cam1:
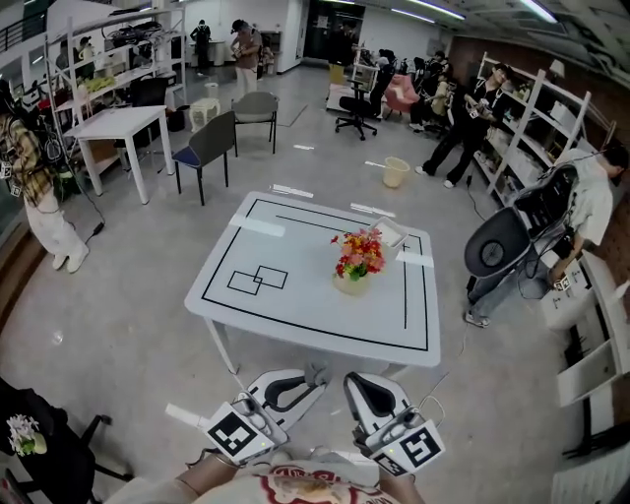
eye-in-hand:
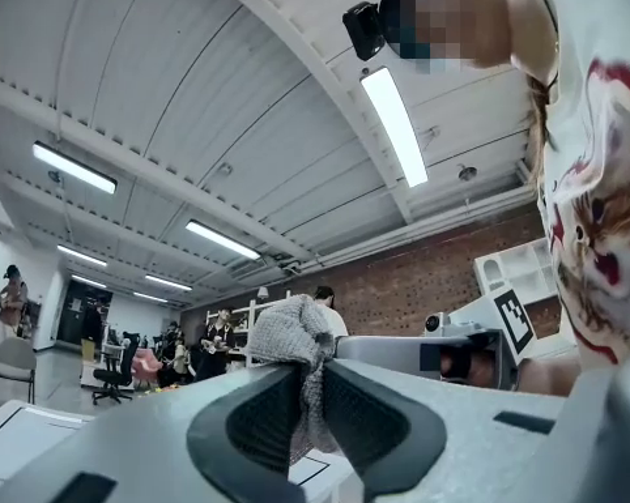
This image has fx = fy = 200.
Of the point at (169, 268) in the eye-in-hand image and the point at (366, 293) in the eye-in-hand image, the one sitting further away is the point at (169, 268) in the eye-in-hand image.
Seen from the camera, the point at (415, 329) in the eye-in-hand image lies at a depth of 8.0 ft.
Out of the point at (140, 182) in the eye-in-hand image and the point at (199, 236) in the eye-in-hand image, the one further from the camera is the point at (199, 236) in the eye-in-hand image.
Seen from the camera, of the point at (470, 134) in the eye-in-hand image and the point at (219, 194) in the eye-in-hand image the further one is the point at (219, 194) in the eye-in-hand image.
